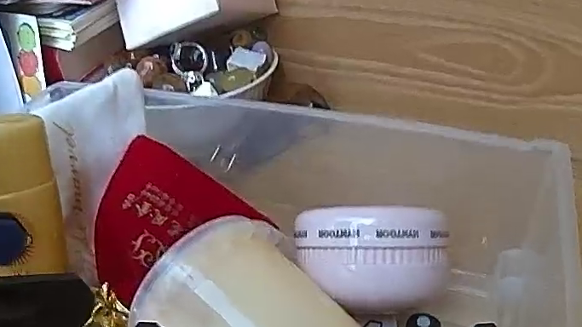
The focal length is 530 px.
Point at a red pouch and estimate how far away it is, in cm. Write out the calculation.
Location: (158, 196)
Edge pixels: (119, 299), (208, 175)
Apparent span = sqrt((208 - 119)**2 + (299 - 175)**2) = 153 px
Actual span ~ 6.4 cm
Depth = focal length * actual span / apparent span = 530 * 6.4 / 153 = 22.2 cm
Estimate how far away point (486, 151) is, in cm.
20.3
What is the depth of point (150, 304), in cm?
15.8
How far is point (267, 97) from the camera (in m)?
0.346
